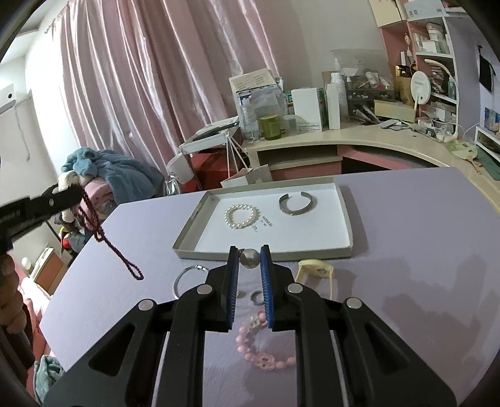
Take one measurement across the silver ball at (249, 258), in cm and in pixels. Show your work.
True span ≈ 1.3 cm
Edges: (249, 248), (250, 268)
Span in pixels = √((250 − 249)² + (268 − 248)²) = 20 px
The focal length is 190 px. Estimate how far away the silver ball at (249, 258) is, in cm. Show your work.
Distance = focal length × true span / span in pixels = 190 × 1.3 / 20 = 12.3 cm
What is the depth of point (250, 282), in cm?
26.4
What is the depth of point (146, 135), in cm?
107.7
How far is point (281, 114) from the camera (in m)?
0.74
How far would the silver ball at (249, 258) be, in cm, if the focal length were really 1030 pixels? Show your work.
Distance = focal length × true span / span in pixels = 1030 × 1.3 / 20 = 67.0 cm
